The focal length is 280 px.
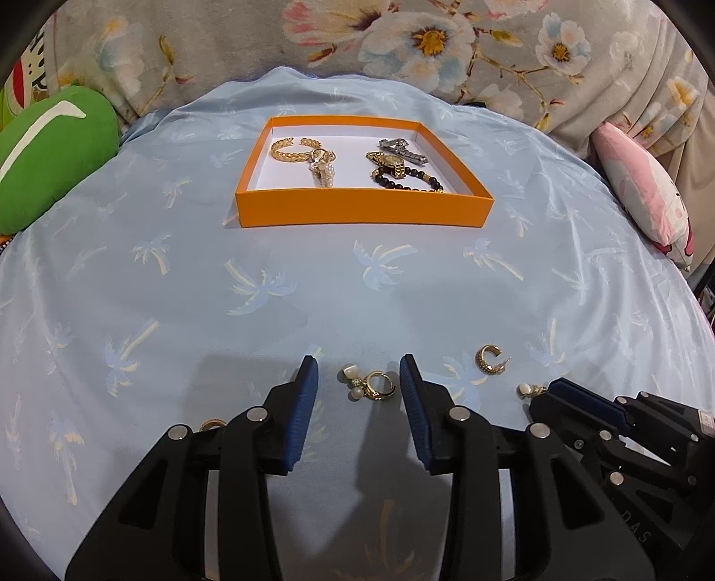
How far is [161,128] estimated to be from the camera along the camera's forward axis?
1.061 ft

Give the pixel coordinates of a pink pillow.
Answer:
[644, 196]

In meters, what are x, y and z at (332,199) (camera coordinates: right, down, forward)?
(-0.018, -0.065, 0.187)

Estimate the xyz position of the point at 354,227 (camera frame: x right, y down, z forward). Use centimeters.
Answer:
(-0.3, -4.7, 20.5)

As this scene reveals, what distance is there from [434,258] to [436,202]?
0.154 feet

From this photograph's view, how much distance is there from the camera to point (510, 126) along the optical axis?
16.27 inches

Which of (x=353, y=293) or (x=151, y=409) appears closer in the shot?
(x=151, y=409)

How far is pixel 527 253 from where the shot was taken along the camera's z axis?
213 millimetres

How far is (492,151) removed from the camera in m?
0.348

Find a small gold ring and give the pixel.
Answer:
[212, 424]

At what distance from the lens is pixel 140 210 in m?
0.200

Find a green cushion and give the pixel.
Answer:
[48, 151]

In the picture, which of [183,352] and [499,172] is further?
[499,172]

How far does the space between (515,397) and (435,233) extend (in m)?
0.137

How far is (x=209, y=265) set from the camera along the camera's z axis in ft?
0.543

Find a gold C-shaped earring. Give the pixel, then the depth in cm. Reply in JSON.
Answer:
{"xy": [490, 359], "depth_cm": 14.1}

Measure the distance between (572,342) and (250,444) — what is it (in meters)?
0.207

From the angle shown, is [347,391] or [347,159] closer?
[347,391]

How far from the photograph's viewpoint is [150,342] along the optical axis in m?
0.123

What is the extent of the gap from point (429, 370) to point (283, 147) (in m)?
0.290

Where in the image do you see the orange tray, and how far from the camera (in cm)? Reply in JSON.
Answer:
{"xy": [362, 207], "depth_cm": 19.6}

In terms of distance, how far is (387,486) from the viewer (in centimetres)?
9.6
